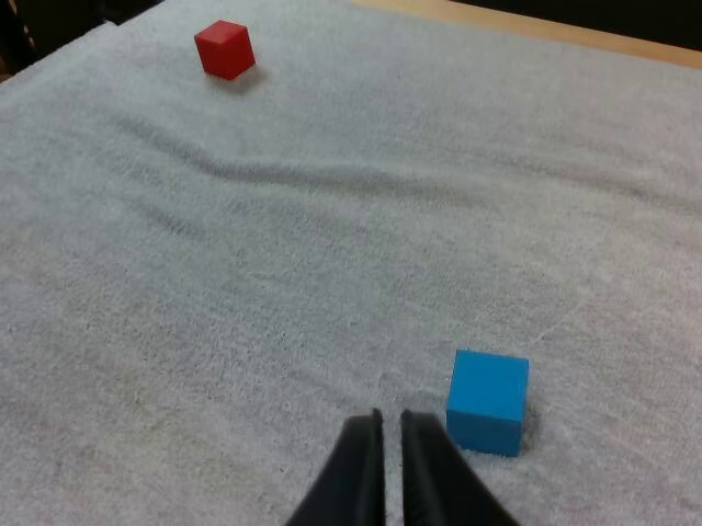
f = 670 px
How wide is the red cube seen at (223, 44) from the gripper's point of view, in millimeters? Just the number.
51
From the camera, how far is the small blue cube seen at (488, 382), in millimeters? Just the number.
362
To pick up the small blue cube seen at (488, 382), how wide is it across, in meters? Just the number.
0.038
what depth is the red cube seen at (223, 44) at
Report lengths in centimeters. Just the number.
64.3
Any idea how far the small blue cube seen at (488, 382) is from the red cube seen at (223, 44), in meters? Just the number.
0.443
